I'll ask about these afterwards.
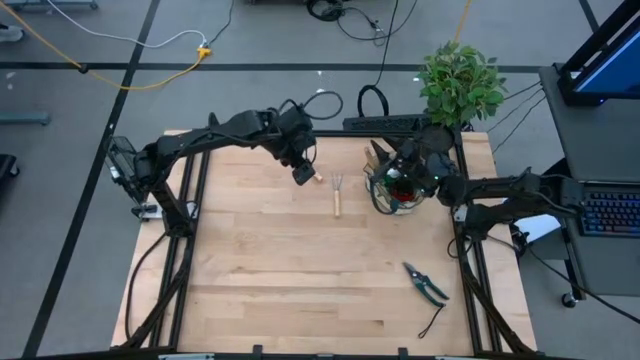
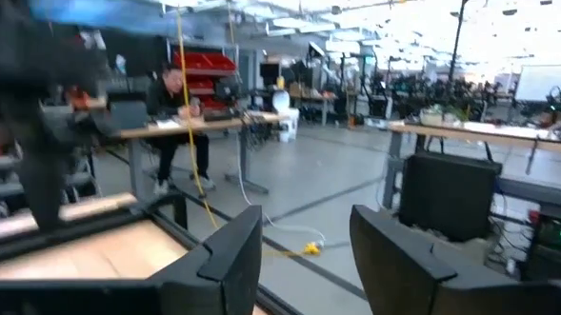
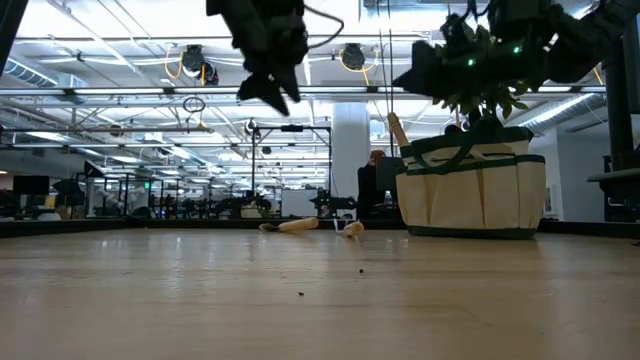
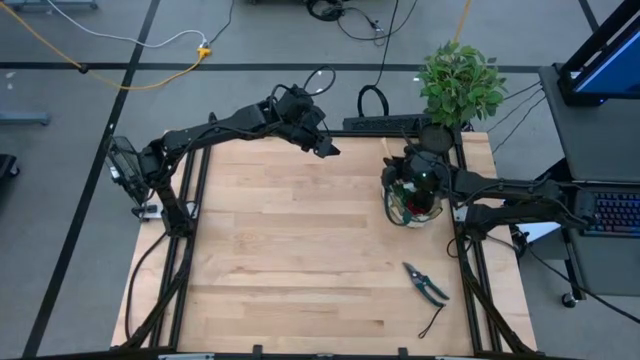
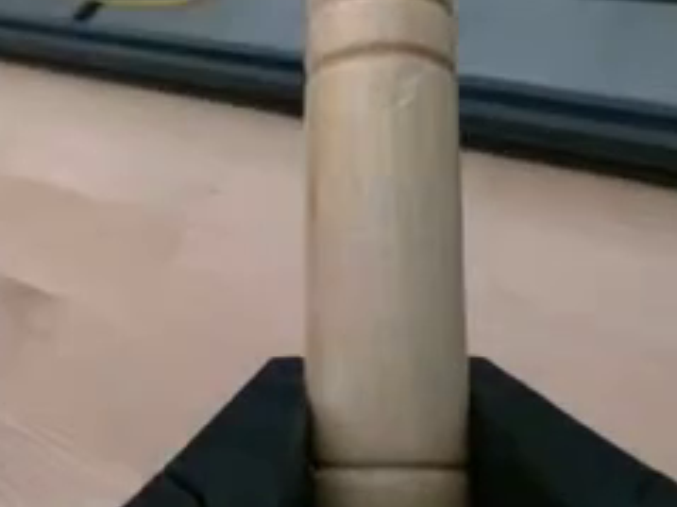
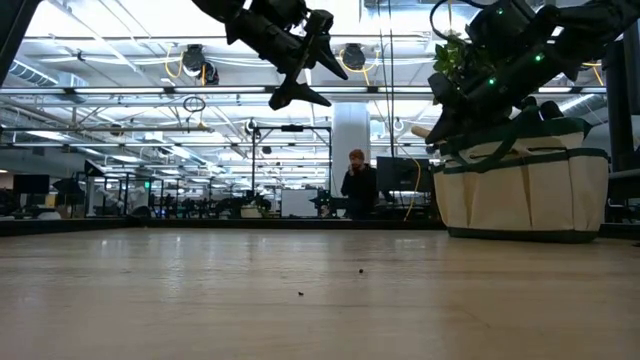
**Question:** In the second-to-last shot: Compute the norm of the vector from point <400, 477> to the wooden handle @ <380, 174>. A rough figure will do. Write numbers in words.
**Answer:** three centimetres

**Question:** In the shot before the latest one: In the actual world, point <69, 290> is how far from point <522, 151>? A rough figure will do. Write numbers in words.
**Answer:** eighteen centimetres

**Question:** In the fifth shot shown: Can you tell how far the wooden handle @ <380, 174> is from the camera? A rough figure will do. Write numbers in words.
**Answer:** nine centimetres

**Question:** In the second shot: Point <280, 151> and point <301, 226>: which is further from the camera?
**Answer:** point <280, 151>

